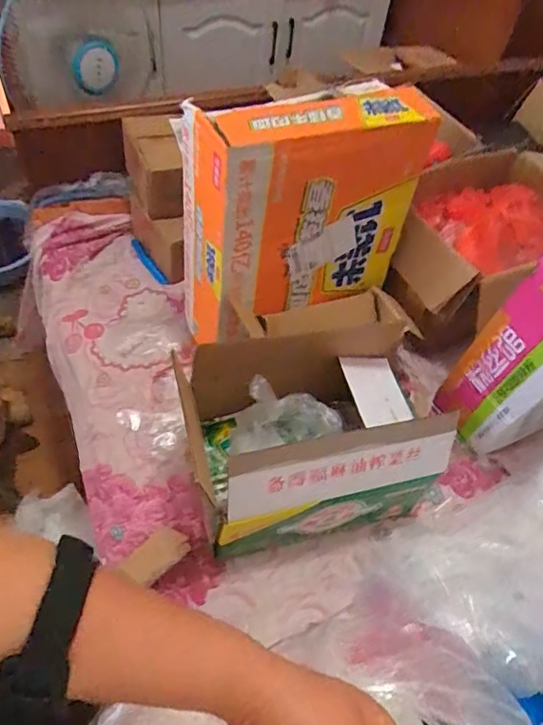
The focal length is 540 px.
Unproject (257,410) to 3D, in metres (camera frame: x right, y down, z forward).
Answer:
(-0.022, 0.073, 0.822)

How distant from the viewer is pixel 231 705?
30.7 cm

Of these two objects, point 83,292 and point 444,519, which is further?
point 83,292

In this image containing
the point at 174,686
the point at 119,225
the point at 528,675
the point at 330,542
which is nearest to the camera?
the point at 174,686

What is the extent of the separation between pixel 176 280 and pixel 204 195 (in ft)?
1.051

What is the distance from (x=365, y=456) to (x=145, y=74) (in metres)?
1.665

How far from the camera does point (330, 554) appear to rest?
843 millimetres

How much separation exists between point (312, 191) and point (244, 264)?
14.8 centimetres

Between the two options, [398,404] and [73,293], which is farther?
[73,293]

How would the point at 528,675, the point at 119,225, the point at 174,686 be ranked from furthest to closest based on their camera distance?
the point at 119,225
the point at 528,675
the point at 174,686

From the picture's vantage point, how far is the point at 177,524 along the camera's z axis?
82.7cm

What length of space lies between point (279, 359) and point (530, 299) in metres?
0.365

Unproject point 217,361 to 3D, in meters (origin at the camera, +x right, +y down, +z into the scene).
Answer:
(-0.076, -0.002, 0.762)

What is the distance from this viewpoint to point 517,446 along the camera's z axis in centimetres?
101.6

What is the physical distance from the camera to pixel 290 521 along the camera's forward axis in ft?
2.461

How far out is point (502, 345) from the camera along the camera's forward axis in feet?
2.728

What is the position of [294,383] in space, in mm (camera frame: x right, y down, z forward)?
(38, 35, 894)

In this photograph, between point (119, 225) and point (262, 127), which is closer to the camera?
point (262, 127)

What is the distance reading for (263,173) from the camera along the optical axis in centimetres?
72.7

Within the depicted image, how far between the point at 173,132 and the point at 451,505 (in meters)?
0.862

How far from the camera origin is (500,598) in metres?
0.840

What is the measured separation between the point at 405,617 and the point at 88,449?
557 mm

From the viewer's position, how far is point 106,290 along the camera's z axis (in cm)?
109.9
